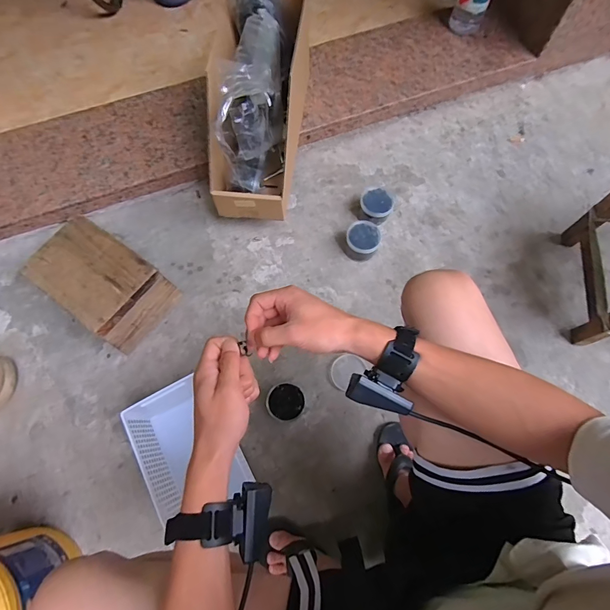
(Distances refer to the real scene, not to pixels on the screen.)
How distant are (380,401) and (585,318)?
669mm

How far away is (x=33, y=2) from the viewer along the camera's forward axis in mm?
1067

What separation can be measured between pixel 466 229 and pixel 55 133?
1.082 meters

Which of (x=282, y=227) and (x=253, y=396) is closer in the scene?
(x=253, y=396)

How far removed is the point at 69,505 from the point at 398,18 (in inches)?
56.65

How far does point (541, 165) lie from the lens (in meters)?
0.962

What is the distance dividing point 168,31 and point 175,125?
1.192 ft

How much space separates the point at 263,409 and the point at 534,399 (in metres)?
0.556

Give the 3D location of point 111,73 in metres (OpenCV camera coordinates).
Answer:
(-0.550, -0.658, 1.021)

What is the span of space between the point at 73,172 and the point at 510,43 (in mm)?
1186

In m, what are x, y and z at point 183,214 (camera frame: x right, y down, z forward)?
(-0.315, -0.235, 0.932)

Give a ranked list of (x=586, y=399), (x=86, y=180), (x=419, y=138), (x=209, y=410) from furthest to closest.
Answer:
(x=419, y=138) → (x=86, y=180) → (x=586, y=399) → (x=209, y=410)

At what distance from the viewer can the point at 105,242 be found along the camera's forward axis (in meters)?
0.748

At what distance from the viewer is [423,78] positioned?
947mm

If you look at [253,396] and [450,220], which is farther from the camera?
[450,220]

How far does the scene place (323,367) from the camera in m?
0.805

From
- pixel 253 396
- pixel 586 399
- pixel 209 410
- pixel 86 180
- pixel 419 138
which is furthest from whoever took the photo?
pixel 419 138

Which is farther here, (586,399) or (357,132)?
(357,132)

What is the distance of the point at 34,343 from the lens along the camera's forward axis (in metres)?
0.829

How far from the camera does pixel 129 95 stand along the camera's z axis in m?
0.994

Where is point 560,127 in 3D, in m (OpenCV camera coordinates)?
(0.691, -0.481, 0.972)

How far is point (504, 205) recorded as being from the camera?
0.927 meters

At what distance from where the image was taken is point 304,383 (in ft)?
2.642
